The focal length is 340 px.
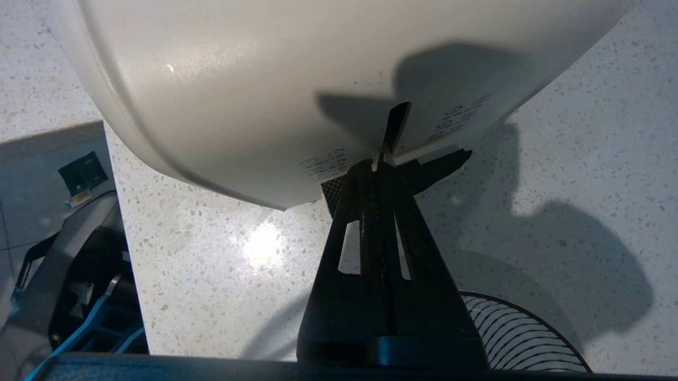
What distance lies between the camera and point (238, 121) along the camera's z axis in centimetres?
6.8

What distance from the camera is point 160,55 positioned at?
0.205 ft

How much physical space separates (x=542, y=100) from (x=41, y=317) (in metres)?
1.04

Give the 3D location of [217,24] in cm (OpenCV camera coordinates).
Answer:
(-2.1, -2.9, 6.0)

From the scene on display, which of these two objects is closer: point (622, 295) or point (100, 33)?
point (100, 33)

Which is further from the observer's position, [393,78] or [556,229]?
[556,229]

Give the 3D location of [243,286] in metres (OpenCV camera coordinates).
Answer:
(-0.062, 0.062, 0.222)

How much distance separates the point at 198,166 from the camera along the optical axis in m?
0.08

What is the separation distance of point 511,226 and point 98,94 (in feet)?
0.74

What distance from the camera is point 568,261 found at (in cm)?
22.1

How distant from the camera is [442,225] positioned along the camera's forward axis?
0.22 m

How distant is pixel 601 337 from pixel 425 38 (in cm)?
25.2

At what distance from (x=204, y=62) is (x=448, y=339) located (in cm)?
7.0

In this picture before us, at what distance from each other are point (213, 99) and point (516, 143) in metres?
0.21

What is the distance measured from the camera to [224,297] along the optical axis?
222mm

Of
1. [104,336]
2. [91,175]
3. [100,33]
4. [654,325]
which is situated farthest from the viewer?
[91,175]

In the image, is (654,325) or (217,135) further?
(654,325)

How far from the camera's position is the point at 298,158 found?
8.8 centimetres

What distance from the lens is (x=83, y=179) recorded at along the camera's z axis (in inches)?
42.77

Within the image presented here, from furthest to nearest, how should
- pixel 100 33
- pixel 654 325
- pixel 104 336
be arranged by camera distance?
1. pixel 104 336
2. pixel 654 325
3. pixel 100 33

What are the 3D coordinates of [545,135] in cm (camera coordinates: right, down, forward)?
(13.6, -3.6, 22.4)

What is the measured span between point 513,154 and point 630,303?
122 millimetres

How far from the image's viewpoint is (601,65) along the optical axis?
225 mm
